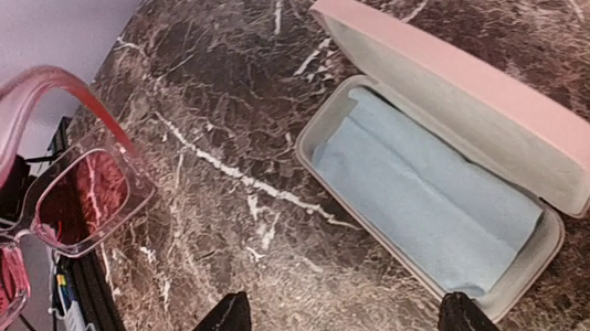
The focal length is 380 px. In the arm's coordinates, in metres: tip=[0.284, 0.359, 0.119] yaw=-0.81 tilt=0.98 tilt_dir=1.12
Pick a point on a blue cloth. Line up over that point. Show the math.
Blue cloth: at (425, 203)
Going straight down, the gripper lands at: (435, 298)
Error right in the image ≈ -0.005 m
Error up in the image ≈ 0.052 m
Image right, in the arm's axes = (cos(yaw), sin(yaw)) = (cos(-0.81), sin(-0.81)) = (0.689, -0.724)
Image up, in the arm's axes = (-sin(yaw), cos(yaw)) = (0.724, 0.689)
Move = error right × image right + error up × image up = -0.005 × (0.689, -0.724) + 0.052 × (0.724, 0.689) = (0.034, 0.039) m
Goal = tip + move = (0.284, 0.359) + (0.034, 0.039) = (0.318, 0.398) m
Length of the move = √(0.034² + 0.039²) = 0.052 m
Lined up before the move (within 0.02 m)? 0.052 ≥ 0.02, so no
